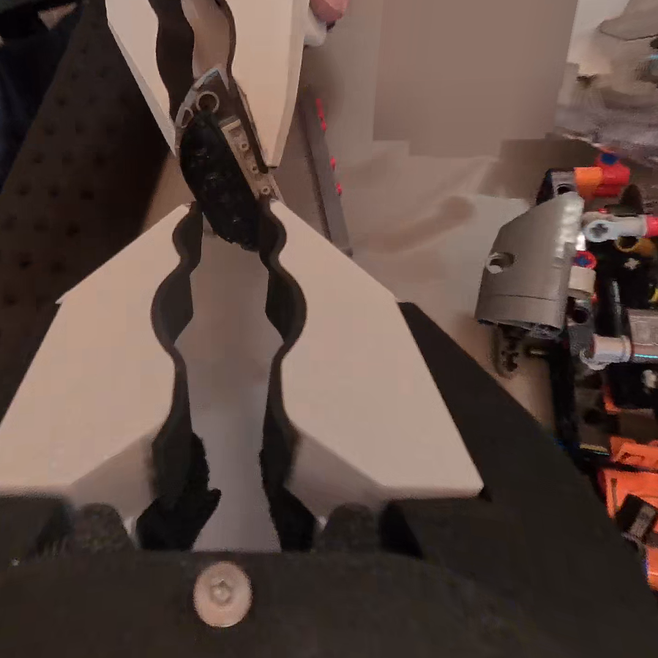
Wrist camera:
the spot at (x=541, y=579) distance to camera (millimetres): 66
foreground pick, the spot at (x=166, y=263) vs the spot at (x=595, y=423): spot at (x=166, y=263)
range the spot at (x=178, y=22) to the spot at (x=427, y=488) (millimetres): 145
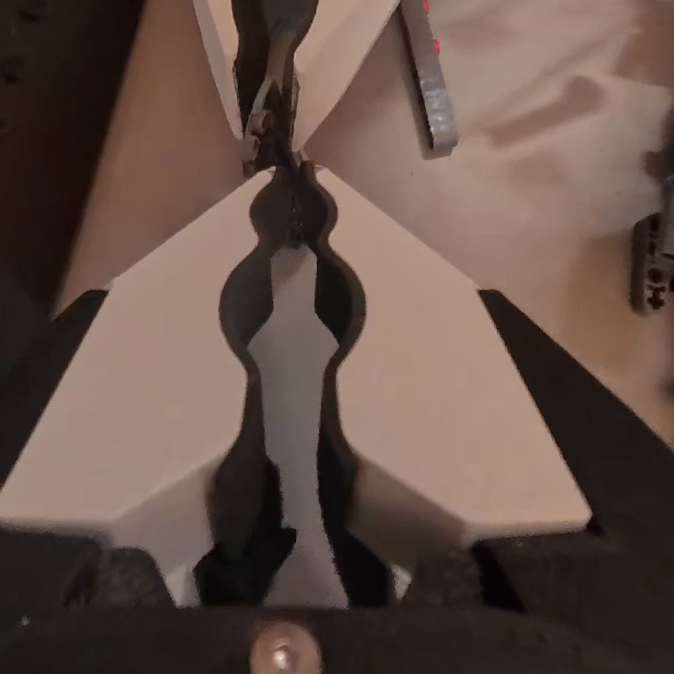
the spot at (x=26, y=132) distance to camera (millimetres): 178
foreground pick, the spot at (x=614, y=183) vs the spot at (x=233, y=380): spot at (x=233, y=380)
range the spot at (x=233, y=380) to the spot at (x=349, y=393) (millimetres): 15
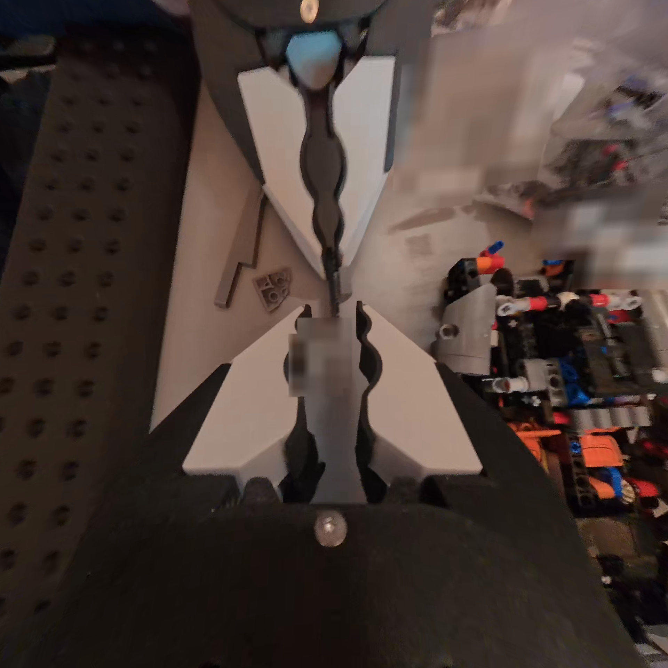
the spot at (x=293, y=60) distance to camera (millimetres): 126
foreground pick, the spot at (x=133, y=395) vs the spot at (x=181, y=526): spot at (x=181, y=526)
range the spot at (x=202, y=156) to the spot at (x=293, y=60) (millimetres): 117
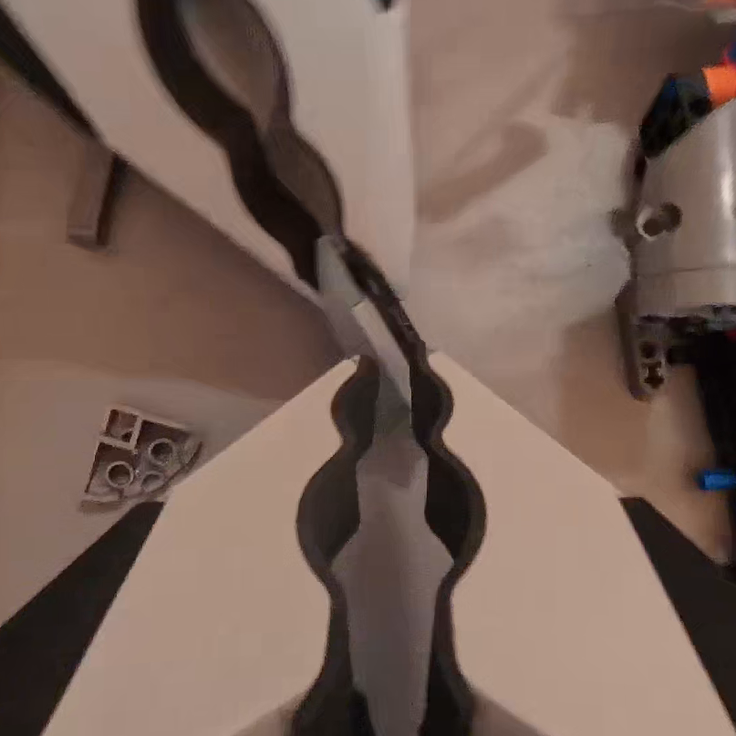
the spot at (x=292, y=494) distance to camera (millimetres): 94
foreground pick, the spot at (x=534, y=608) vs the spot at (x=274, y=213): spot at (x=534, y=608)
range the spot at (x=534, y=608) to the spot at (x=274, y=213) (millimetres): 109
